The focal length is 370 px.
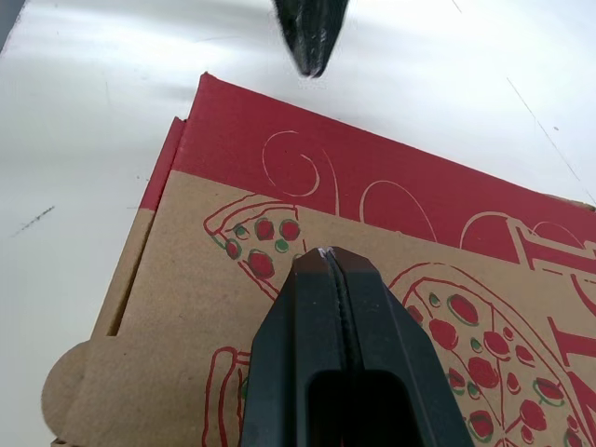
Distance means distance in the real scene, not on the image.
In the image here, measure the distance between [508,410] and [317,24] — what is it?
0.14 m

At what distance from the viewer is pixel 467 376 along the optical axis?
0.348 ft

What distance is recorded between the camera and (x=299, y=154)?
0.13 metres

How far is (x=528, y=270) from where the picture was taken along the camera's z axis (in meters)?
0.14

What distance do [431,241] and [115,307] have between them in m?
0.10

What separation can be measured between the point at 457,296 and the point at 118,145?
13.3 cm

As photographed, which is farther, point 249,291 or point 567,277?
point 567,277

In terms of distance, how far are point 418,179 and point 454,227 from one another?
0.02 m

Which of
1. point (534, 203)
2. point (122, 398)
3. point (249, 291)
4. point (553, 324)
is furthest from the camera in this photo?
point (534, 203)

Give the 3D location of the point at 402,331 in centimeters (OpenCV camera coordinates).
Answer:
(1.9, 1.9, 6.6)

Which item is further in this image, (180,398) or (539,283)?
(539,283)

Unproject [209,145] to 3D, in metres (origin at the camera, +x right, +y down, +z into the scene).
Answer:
(-0.028, -0.025, 0.116)

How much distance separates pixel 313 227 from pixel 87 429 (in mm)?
75

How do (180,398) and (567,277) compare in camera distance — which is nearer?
(180,398)

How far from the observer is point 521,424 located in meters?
0.10

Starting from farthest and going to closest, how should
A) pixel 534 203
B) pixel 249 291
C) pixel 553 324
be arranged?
pixel 534 203
pixel 553 324
pixel 249 291

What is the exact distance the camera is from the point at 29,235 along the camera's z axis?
0.11 meters

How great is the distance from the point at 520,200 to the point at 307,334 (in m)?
0.15

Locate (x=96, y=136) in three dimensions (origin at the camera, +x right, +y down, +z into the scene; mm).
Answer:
(-76, -34, 136)

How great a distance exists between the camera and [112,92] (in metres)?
0.15

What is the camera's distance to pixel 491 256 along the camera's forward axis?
13.8 centimetres

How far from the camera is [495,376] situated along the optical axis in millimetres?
110

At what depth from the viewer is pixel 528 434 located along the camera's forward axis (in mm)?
103
